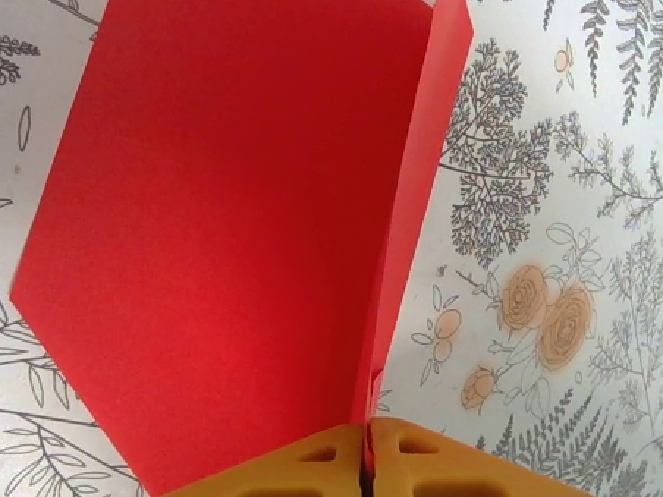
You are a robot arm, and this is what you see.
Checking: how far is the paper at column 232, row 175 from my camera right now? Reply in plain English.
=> It's about 13.4 cm away.
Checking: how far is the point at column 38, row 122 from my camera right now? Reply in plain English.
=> Close to 11.3 cm.
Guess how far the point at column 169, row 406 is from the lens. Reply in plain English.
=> Estimated at 14.2 cm.
